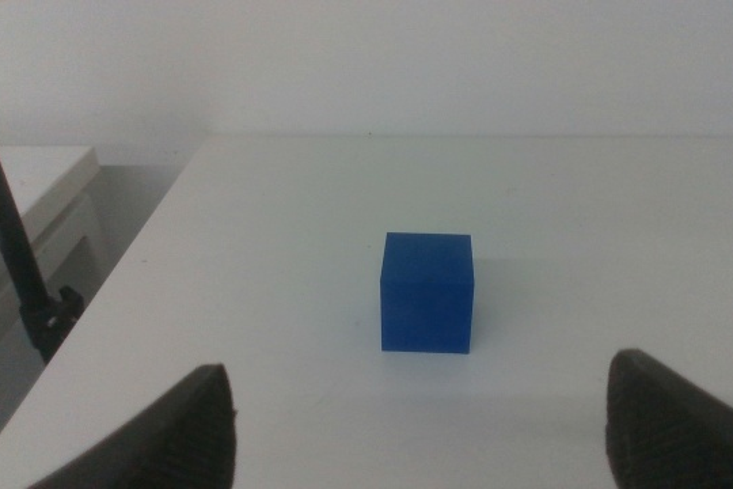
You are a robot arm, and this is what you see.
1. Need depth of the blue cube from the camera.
approx. 12.9 inches
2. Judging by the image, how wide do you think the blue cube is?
approx. 1.9 inches
